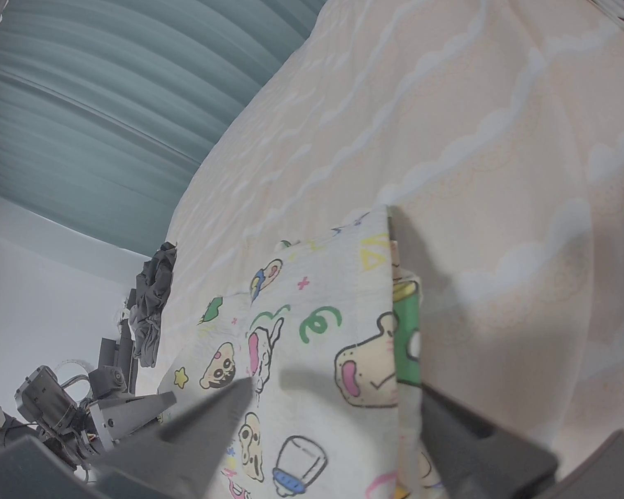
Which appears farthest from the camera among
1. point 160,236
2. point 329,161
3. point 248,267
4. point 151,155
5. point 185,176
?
point 160,236

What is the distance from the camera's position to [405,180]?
0.13 m

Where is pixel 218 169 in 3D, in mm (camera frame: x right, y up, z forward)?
(-343, 298, 734)

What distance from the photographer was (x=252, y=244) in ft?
0.90

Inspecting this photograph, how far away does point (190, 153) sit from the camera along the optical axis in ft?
4.94

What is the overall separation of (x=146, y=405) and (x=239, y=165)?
1.641ft

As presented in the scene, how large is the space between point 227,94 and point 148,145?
2.434 ft

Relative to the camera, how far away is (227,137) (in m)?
0.94

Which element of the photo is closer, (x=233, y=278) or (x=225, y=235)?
(x=233, y=278)

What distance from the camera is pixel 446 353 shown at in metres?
0.08

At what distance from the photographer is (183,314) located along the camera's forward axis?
418 mm

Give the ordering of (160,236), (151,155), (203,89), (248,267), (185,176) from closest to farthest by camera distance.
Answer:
(248,267)
(203,89)
(151,155)
(185,176)
(160,236)

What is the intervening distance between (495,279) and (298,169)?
230mm

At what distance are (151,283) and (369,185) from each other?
0.83 meters

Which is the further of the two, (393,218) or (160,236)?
(160,236)

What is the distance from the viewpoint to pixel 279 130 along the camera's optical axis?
0.37m

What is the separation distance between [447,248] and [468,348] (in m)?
0.05

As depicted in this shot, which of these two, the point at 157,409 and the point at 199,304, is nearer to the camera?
the point at 157,409

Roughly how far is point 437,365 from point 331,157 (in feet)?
0.64

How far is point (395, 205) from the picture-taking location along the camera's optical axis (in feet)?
0.44

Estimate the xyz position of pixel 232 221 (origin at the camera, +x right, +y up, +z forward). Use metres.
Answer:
(-0.143, 0.051, 0.372)

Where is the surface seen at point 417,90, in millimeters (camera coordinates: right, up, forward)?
(78, 123, 132)

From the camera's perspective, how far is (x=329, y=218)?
18.3 centimetres
